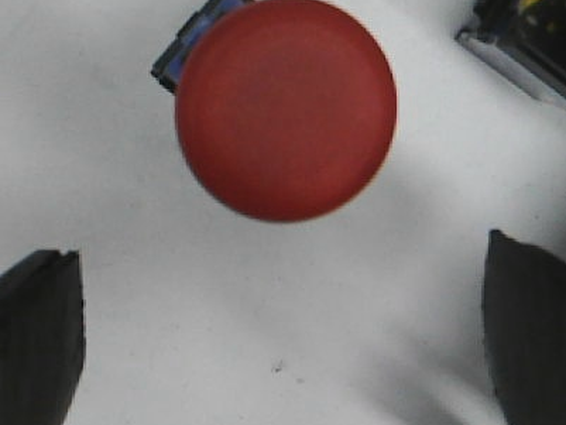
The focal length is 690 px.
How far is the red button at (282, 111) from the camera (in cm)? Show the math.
Actual size: about 3.8 cm
Edges: (206, 188), (365, 29)
Size in the image = sqrt((365 - 206)^2 + (188 - 29)^2) = 225 px
Distance = focal length * actual size / size in the image = 690 * 3.8 / 225 = 11.7 cm
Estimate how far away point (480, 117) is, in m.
0.204
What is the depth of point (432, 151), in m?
0.203
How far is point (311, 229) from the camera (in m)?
0.201
